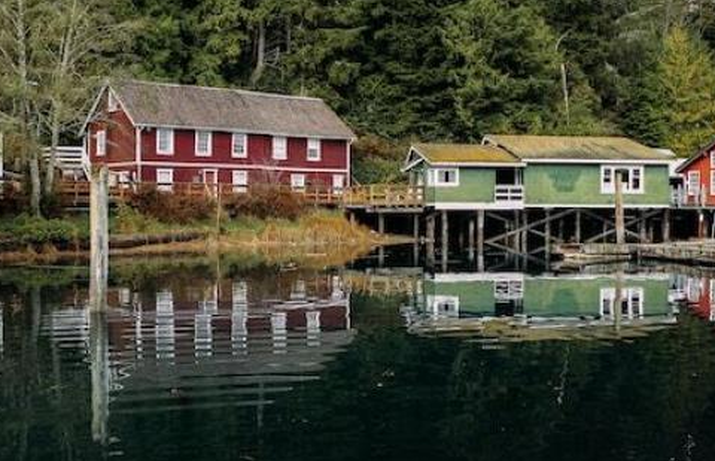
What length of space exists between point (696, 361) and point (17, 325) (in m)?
14.8

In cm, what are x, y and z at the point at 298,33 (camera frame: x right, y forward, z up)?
(-460, 6828, 1536)

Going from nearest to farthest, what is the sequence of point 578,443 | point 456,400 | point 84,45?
1. point 578,443
2. point 456,400
3. point 84,45

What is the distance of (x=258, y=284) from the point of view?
30487 millimetres

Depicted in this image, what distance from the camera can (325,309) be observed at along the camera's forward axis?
24.6m

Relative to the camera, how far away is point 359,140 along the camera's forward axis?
2570 inches

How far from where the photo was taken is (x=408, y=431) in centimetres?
1253

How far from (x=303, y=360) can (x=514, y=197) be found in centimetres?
3658

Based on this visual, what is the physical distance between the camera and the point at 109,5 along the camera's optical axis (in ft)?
134

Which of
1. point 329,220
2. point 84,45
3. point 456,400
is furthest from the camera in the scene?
point 329,220

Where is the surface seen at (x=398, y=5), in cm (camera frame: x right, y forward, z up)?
(319, 6901, 1764)

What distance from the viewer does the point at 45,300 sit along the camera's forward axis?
2475 centimetres

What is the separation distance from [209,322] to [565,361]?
860 cm

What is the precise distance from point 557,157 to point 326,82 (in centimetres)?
2302

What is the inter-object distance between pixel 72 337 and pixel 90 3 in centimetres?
2477

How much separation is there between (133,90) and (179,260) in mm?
18091

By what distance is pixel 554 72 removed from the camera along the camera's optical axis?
2768 inches

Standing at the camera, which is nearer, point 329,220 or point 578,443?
point 578,443

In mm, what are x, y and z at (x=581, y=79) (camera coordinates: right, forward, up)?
(18756, 75117, 12651)

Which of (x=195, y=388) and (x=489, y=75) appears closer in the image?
(x=195, y=388)

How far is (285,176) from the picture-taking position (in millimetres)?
57051

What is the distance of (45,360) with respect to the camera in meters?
16.5

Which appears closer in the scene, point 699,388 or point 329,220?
point 699,388
